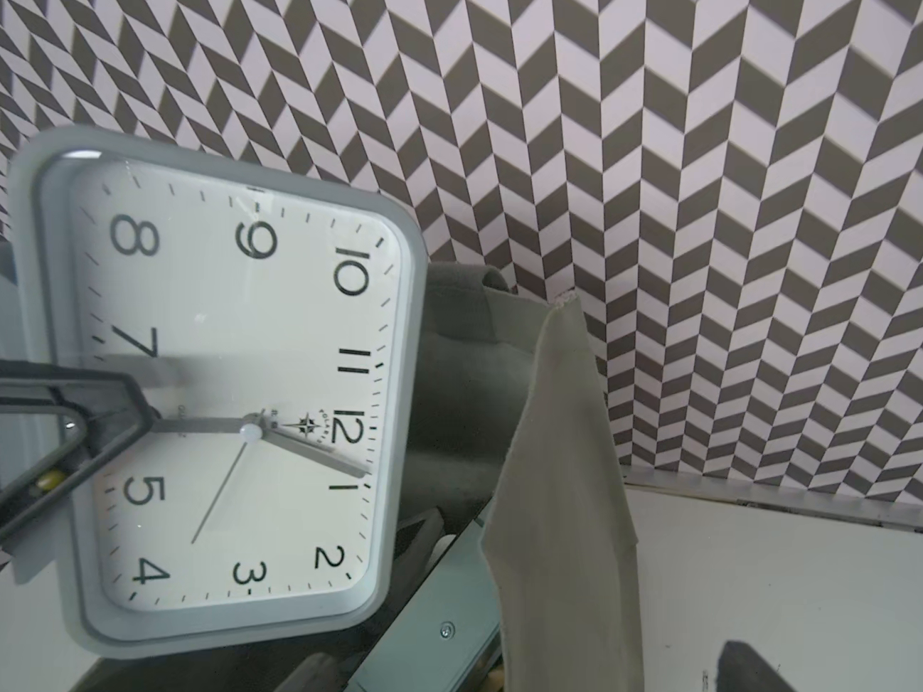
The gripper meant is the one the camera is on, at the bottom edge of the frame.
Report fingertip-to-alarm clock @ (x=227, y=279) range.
13.3 cm.
